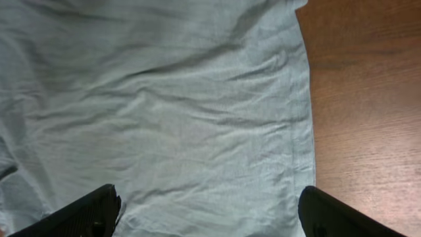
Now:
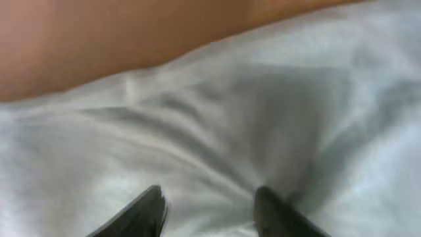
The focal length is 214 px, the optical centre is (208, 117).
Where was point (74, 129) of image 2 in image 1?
out of view
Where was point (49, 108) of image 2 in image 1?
out of view
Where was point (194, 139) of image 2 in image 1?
out of view
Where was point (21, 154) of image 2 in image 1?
[47, 14]
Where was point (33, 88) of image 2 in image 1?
out of view
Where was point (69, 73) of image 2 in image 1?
out of view
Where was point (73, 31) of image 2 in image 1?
out of view
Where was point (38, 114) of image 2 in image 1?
out of view
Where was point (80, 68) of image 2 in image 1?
out of view
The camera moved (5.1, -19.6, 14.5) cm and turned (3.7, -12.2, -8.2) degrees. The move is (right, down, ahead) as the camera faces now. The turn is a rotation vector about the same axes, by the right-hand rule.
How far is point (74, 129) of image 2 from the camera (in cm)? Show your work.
Same point in image 1: out of view, so can't triangulate
Depth ≈ 16.9 cm
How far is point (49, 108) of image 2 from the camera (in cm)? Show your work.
Same point in image 1: out of view, so can't triangulate
Depth ≈ 18.3 cm
